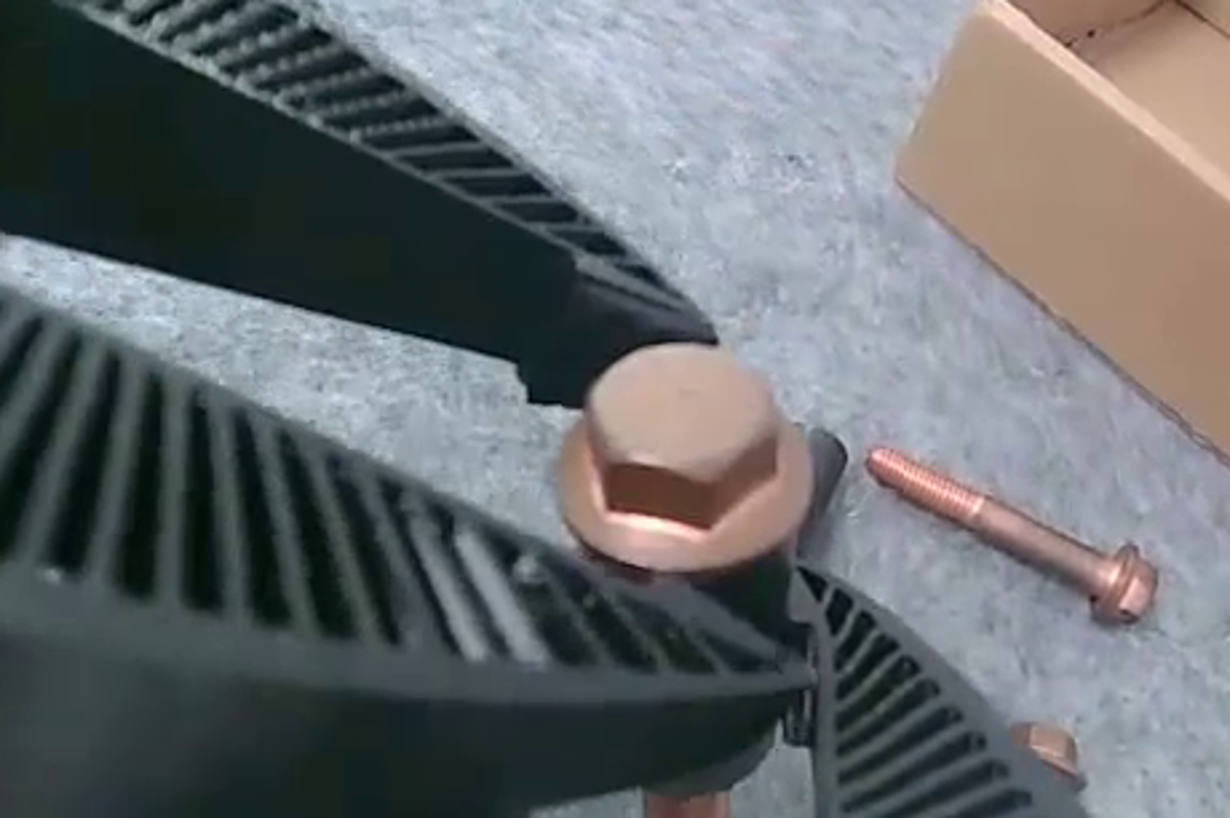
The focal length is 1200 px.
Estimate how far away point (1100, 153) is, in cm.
30.8
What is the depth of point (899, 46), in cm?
40.6
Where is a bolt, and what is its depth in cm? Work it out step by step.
Pixel: (1121, 578)
Edges: (925, 465), (1151, 604)
Apparent size = sqrt((1151 - 925)^2 + (604 - 465)^2) = 265 px
Actual size ≈ 6.2 cm
Depth = focal length * actual size / apparent size = 1200 * 6.2 / 265 = 28.1 cm
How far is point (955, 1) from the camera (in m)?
0.43
